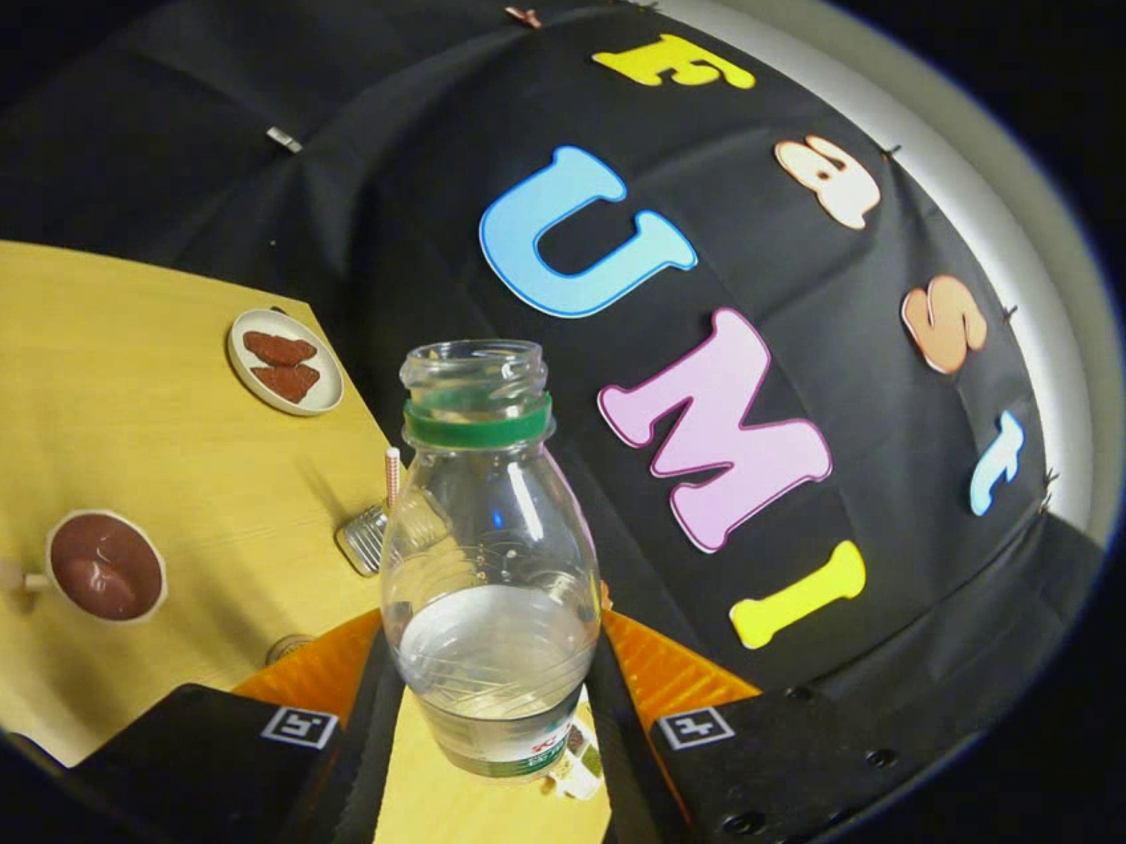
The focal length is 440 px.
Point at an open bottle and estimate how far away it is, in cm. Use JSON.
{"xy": [489, 567], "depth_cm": 9.1}
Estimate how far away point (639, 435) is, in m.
0.650
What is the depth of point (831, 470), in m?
0.582
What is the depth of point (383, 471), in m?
0.672
